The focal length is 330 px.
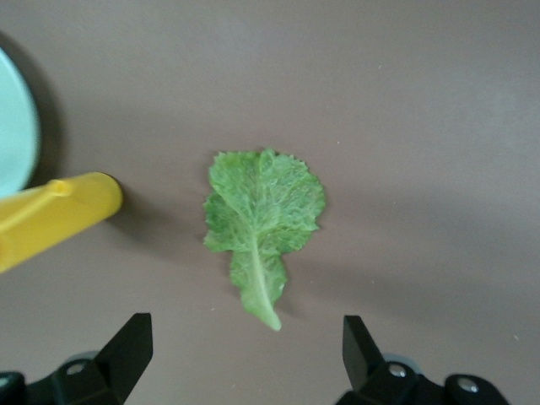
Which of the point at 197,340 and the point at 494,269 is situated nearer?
the point at 494,269

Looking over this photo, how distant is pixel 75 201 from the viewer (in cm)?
26.2

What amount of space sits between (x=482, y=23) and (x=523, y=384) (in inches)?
14.36

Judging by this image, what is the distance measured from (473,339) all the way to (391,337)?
8.4 cm

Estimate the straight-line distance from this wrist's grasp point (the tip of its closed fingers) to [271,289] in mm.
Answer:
162

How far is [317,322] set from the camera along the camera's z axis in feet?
1.155

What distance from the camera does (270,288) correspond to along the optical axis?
32.3cm

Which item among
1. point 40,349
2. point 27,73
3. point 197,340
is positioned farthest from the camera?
point 40,349

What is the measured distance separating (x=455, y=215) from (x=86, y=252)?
1.256 feet

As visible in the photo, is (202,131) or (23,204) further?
(202,131)

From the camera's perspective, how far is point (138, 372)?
0.447ft

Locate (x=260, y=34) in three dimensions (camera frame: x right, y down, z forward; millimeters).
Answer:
(-10, -147, 281)

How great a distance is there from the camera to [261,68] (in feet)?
0.948

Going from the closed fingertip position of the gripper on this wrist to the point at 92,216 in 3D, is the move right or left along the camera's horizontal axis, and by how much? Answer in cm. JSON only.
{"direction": "left", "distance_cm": 14.9}

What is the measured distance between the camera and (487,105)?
28.0 centimetres

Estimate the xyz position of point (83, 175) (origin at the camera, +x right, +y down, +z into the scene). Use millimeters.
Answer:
(-179, -27, 308)

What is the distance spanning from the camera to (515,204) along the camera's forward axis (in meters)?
0.300

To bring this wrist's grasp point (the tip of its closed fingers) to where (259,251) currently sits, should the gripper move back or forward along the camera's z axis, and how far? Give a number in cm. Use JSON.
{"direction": "forward", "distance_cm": 15.2}

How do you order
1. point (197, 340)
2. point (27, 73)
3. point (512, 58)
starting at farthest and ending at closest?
point (197, 340) > point (27, 73) > point (512, 58)

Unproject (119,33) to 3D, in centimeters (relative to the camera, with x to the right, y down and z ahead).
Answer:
(-13.8, -15.4, 29.2)

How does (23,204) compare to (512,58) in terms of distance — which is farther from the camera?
(512,58)

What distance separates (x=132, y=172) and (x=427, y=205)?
289mm

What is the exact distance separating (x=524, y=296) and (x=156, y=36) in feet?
1.413

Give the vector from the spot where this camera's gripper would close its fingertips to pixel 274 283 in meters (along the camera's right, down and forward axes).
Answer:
(0.013, 0.020, 0.161)

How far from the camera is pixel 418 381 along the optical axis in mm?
100

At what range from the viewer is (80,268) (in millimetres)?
362

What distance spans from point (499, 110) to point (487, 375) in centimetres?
27.8
